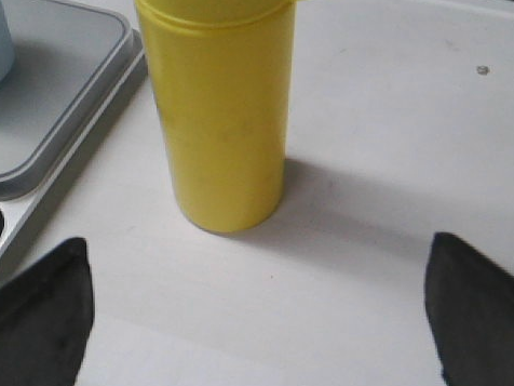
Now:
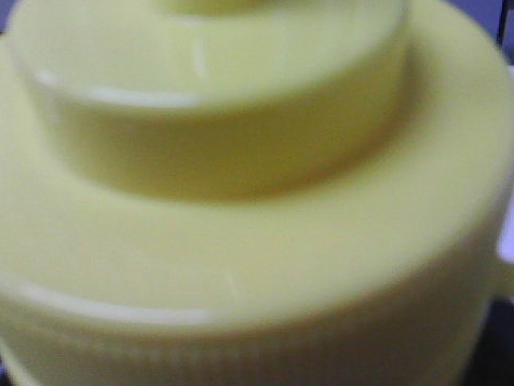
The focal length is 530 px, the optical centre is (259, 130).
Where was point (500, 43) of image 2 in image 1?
out of view
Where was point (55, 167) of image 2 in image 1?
out of view
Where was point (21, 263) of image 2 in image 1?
out of view
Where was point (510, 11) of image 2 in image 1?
out of view
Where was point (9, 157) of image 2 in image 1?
out of view
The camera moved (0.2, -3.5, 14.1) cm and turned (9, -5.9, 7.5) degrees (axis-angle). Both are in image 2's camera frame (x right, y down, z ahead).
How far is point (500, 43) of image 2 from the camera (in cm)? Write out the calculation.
In image 1: out of view, so can't triangulate
Depth ≈ 32.3 cm
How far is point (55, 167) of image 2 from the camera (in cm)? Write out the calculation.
In image 1: out of view, so can't triangulate
Depth ≈ 5.3 cm
